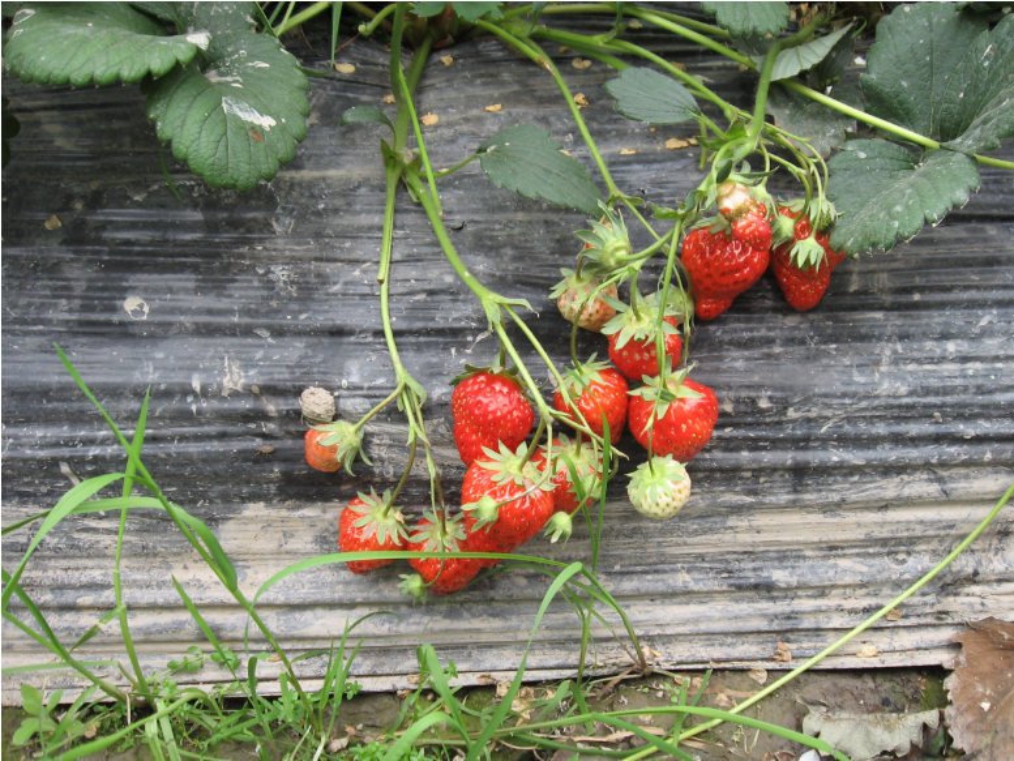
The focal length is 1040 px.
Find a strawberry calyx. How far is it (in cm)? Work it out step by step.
Location: (640, 323)
Edge pixels: (602, 329), (683, 315)
Size in the image = √((683 − 602)² + (329 − 315)²) = 82 px
Actual size ≈ 2.8 cm
Depth = focal length × actual size / size in the image = 1040 × 2.8 / 82 = 35.5 cm
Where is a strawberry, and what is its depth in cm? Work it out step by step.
Location: (504, 501)
Edge pixels: (487, 567), (520, 445)
Size in the image = √((520 − 487)² + (567 − 445)²) = 126 px
Actual size ≈ 4.2 cm
Depth = focal length × actual size / size in the image = 1040 × 4.2 / 126 = 34.7 cm
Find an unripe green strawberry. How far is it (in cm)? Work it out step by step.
Location: (582, 302)
Edge pixels: (560, 281), (608, 320)
Size in the image = √((608 − 560)² + (320 − 281)²) = 62 px
Actual size ≈ 2.3 cm
Depth = focal length × actual size / size in the image = 1040 × 2.3 / 62 = 38.6 cm
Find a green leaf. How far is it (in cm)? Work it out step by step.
Location: (234, 110)
Edge pixels: (174, 154), (298, 63)
Size in the image = √((298 − 174)² + (154 − 63)²) = 154 px
Actual size ≈ 5.4 cm
Depth = focal length × actual size / size in the image = 1040 × 5.4 / 154 = 36.5 cm
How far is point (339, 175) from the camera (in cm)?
42.3
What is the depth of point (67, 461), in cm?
40.4
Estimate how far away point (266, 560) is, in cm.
40.6
